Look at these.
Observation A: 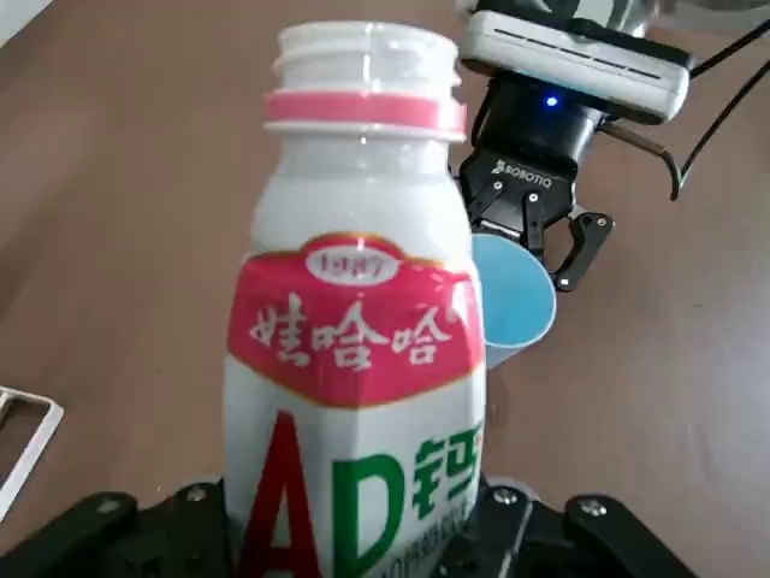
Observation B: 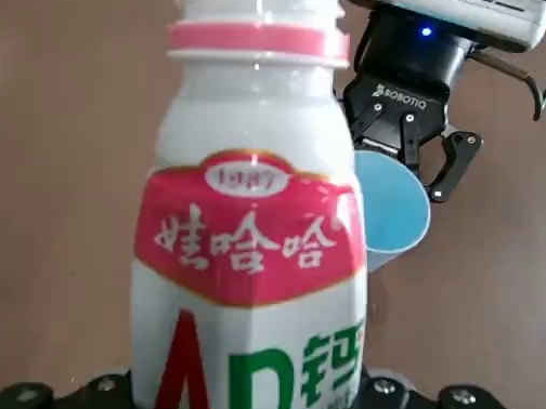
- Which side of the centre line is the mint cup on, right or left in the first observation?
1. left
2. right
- 2
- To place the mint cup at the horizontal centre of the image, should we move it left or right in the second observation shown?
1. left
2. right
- 1
